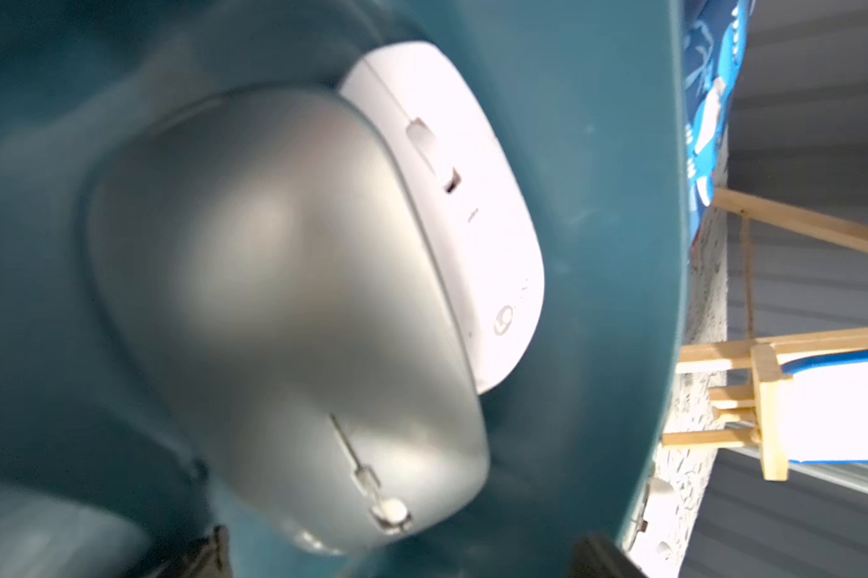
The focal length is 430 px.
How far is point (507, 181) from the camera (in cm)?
12.1
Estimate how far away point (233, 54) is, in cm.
8.9
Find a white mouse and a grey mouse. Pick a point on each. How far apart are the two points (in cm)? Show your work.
White mouse: at (409, 90), depth ≈ 9.9 cm
Grey mouse: at (259, 216), depth ≈ 6.8 cm
Offset across the image ≈ 4.2 cm
Depth offset = 9.9 − 6.8 = 3.1 cm
Straight-line distance = √(offset across the image² + depth offset²) = √(4.2² + 3.1²) = 5.2 cm
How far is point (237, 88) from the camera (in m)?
0.090
